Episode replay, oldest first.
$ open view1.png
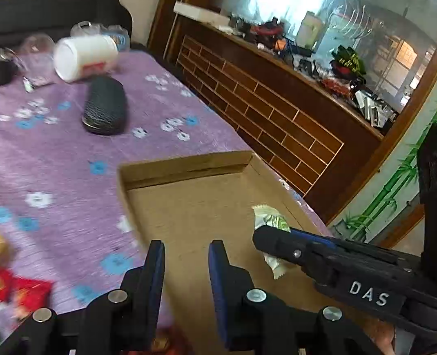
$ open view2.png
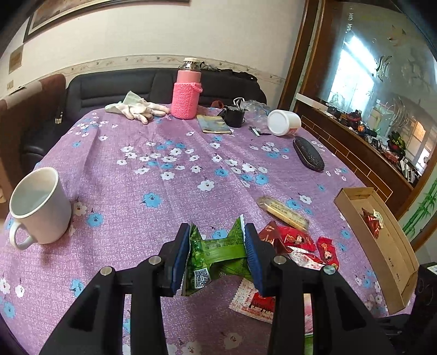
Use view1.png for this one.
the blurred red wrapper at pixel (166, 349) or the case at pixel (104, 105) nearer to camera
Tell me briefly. Should be the blurred red wrapper.
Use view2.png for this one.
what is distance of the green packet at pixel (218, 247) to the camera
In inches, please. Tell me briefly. 4.2 in, roughly.
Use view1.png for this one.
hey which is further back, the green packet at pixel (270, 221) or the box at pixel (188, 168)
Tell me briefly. I think the box.
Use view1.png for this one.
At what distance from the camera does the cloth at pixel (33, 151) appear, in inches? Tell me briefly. Looks like 10.0 in.
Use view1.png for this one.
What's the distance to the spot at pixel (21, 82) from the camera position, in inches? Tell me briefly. Roughly 13.5 in.
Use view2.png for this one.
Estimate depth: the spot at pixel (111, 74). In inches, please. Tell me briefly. Roughly 38.3 in.
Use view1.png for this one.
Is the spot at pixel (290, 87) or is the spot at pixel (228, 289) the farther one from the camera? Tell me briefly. Probably the spot at pixel (290, 87).
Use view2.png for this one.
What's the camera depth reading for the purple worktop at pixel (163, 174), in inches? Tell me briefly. I'd estimate 10.4 in.
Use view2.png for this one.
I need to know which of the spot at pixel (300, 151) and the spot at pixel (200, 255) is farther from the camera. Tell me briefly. The spot at pixel (300, 151), by depth.
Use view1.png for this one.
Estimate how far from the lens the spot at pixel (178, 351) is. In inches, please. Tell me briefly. Looks like 6.8 in.
